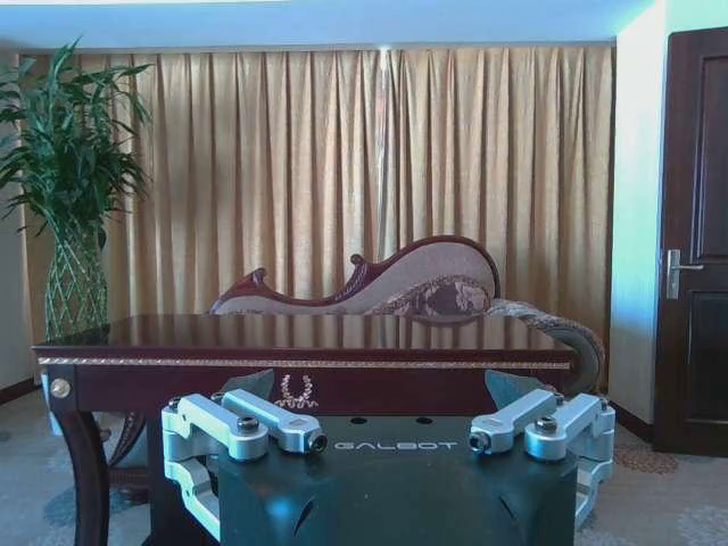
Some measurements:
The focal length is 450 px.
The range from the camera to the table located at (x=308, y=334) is 4 feet.
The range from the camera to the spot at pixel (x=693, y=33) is 7 feet.
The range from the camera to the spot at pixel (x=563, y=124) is 10 feet.
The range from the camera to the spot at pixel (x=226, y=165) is 10 feet.
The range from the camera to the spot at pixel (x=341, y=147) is 10 feet.
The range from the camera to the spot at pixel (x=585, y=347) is 5 feet.
